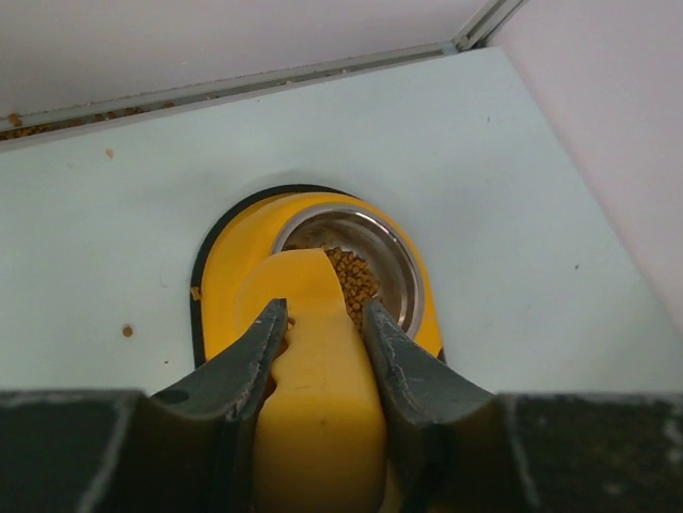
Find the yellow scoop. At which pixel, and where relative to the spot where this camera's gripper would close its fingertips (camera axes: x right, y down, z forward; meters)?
(315,428), offset (-0.001, 0.012, -0.064)

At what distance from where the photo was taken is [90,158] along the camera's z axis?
340 millimetres

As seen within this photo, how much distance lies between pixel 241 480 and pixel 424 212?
1.412 ft

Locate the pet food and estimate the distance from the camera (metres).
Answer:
(354, 281), 0.398 metres

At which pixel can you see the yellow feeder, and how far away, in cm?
(226,271), 33.4 cm

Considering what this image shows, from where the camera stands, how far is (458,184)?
51.2cm

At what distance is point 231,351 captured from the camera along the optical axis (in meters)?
0.102

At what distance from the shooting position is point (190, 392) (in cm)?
7.8

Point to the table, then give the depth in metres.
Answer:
(40, 246), 0.306 metres

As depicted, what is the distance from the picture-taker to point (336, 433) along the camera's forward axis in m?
0.085

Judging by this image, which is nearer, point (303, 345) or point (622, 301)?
point (303, 345)

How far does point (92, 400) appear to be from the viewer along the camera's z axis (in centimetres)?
3.4

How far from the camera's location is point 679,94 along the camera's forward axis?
517 millimetres

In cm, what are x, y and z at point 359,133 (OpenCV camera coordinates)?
(1.8, -12.6, 47.0)

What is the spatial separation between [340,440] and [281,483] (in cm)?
1.3

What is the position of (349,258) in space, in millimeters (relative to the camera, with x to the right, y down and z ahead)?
(7, 1, 402)

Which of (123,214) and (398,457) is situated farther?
(123,214)

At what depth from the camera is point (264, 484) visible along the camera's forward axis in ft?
0.274

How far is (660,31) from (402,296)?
1.415ft

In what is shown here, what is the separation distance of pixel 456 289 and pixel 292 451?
39.6 centimetres

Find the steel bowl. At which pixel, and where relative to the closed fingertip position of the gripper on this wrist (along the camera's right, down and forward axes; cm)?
(404, 281), offset (5.7, 0.2, 24.0)

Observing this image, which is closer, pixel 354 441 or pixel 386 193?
pixel 354 441
